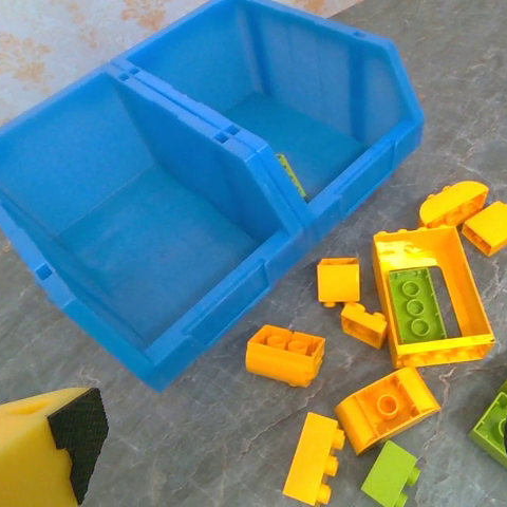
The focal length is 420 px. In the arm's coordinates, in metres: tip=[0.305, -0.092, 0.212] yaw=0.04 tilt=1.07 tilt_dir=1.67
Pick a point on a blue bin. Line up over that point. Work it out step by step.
Blue bin: pixel (139, 190)
Spot straight below the gripper: (343, 494)
Error right in the image ≈ -0.194 m
Error up in the image ≈ 0.274 m
Image right, in the arm's axes = (cos(yaw), sin(yaw)) = (cos(0.04), sin(0.04)) = (0.999, 0.040)
Image up, in the arm's axes = (-sin(yaw), cos(yaw)) = (-0.040, 0.999)
Move = error right · image right + error up · image up = -0.194 · (0.999, 0.040) + 0.274 · (-0.040, 0.999) = (-0.205, 0.266) m
Target = tip + move = (0.305, -0.092) + (-0.205, 0.266) = (0.100, 0.174) m
Length of the move = √((-0.205)² + 0.266²) = 0.336 m
Lined up to begin with (within 0.02 m)? 0.336 ≥ 0.02, so no
